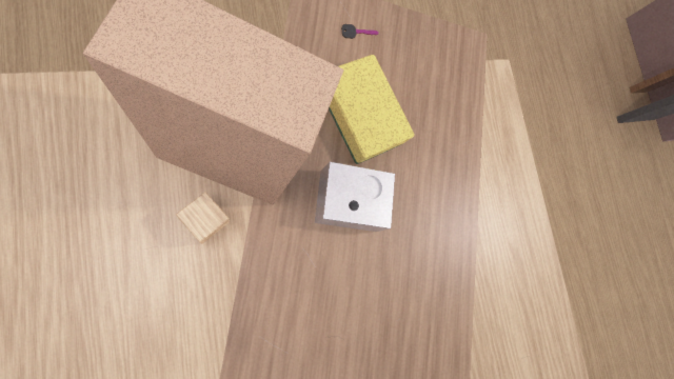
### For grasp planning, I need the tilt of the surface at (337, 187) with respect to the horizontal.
0 deg

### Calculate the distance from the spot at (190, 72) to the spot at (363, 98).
266 mm

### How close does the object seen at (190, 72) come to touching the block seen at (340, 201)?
37 mm

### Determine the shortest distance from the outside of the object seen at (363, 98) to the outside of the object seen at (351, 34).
42 mm

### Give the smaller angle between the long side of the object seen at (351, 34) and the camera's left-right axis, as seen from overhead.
6 deg

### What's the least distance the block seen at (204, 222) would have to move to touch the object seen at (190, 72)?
19 mm

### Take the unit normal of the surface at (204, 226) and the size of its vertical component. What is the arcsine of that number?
90 deg

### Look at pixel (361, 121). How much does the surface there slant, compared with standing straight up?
90 deg

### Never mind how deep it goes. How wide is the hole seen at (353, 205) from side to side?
12 mm

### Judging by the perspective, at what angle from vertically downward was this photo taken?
19 deg

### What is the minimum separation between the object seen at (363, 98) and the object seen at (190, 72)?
69 mm

